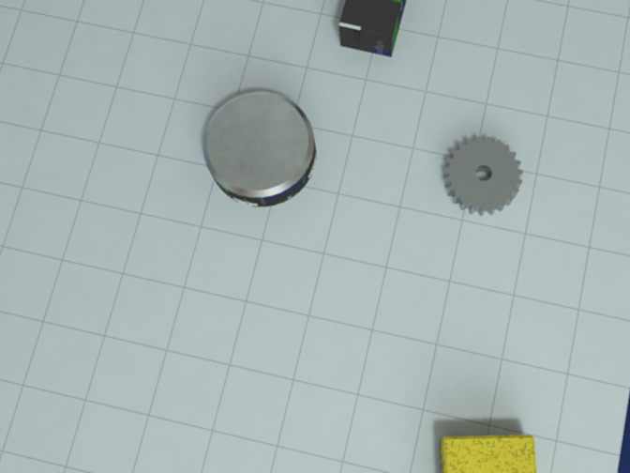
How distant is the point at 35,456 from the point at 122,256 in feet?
0.525

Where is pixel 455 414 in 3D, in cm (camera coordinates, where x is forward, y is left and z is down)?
(64.0, -10.3, 13.0)

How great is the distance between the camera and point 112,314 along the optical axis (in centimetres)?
67.4

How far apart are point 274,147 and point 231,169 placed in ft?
0.119

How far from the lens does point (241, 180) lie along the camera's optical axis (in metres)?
0.657

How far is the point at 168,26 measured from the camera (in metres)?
0.730

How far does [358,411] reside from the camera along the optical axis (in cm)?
64.5

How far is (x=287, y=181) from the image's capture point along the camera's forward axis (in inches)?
25.78

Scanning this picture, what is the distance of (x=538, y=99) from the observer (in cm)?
69.5

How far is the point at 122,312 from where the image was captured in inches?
26.53

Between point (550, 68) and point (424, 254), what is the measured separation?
7.32 inches

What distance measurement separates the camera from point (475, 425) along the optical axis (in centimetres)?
63.7

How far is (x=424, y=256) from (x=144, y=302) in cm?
21.7

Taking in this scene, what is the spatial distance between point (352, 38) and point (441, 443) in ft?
1.047

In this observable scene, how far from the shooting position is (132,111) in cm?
71.4

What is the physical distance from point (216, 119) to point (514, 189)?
0.233 meters

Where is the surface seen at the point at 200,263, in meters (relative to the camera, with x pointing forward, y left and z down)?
(0.680, 0.089, 0.021)

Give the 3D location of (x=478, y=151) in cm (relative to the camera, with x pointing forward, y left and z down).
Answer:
(67.0, -12.6, -6.5)
